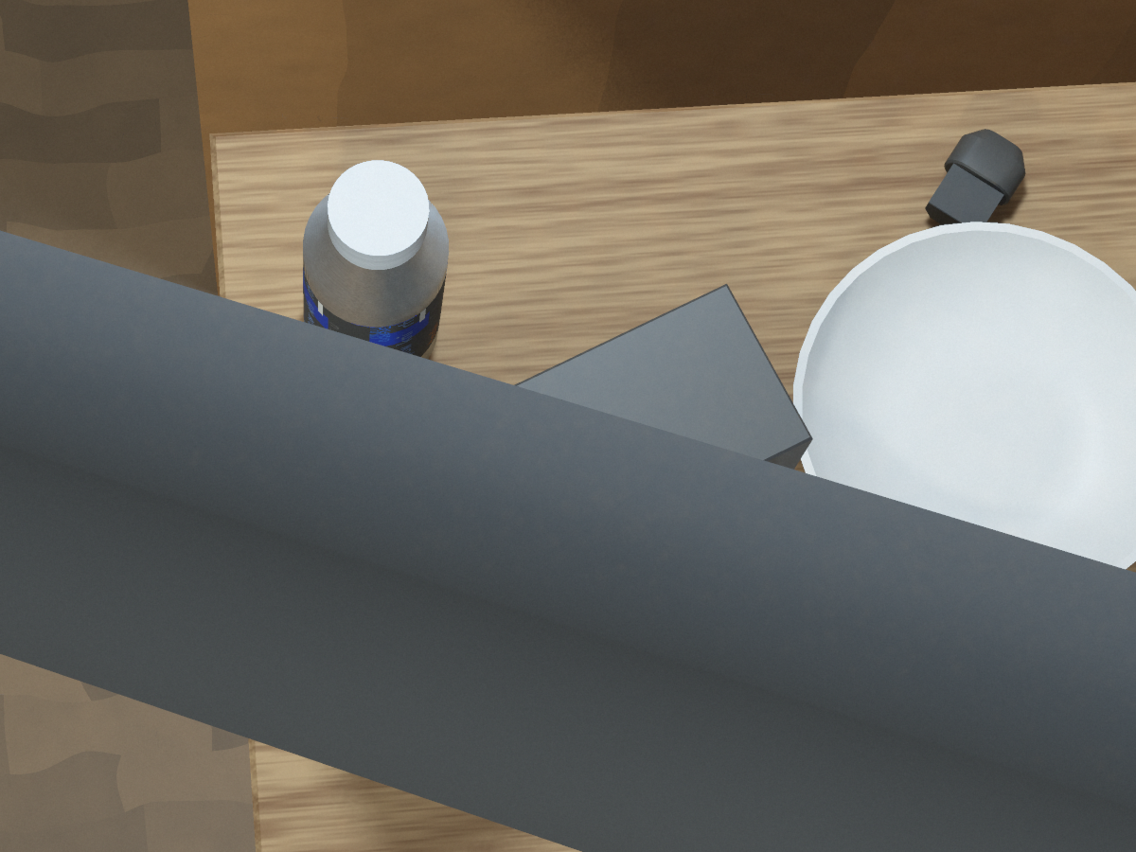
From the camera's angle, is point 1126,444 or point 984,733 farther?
point 1126,444

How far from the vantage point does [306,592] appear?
46.4cm

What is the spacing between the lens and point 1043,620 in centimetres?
44.6

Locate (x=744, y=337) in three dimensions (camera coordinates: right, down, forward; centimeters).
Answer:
(5.3, -2.7, 87.1)

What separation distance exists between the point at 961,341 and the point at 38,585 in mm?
546

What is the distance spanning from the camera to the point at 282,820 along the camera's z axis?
91.7 centimetres

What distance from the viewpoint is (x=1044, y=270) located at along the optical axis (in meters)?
0.97

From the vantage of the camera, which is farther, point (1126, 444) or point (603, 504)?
point (1126, 444)

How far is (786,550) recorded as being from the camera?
455 mm

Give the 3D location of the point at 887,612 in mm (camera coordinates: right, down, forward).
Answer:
(49, 29, 447)

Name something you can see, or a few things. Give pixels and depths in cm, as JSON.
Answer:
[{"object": "plug", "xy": [977, 179], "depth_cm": 98.2}]

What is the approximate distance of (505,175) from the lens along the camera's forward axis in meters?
0.98

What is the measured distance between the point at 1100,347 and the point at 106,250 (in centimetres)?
96.1

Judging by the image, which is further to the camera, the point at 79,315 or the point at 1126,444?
the point at 1126,444

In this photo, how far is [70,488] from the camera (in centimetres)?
47.3

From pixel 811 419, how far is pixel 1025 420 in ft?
0.25

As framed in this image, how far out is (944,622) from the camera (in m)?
0.45

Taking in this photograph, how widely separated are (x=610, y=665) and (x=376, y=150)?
550 millimetres
